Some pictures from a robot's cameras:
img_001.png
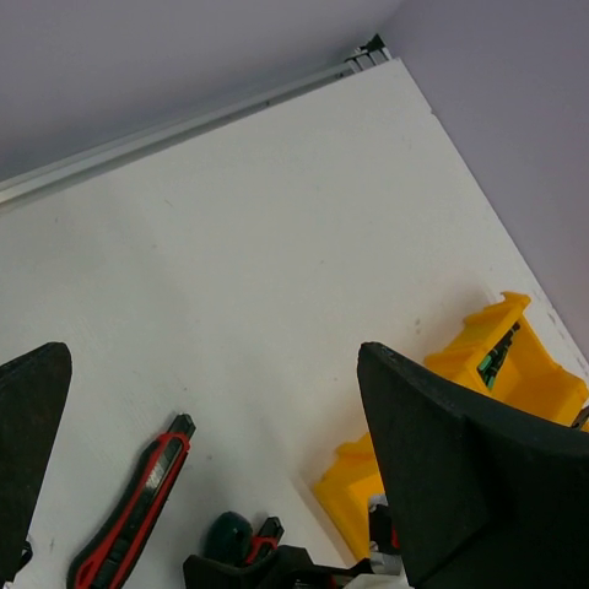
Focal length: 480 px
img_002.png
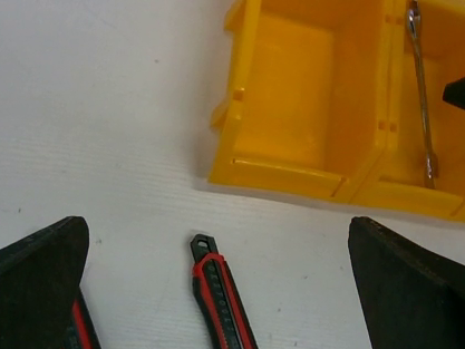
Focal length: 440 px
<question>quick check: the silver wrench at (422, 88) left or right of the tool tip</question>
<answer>Right</answer>
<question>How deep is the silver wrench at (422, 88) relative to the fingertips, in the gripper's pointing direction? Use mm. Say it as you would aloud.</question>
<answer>Two hundred forty-seven millimetres</answer>
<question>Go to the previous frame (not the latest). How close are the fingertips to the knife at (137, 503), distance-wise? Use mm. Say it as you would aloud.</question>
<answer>Two hundred sixty-one millimetres</answer>
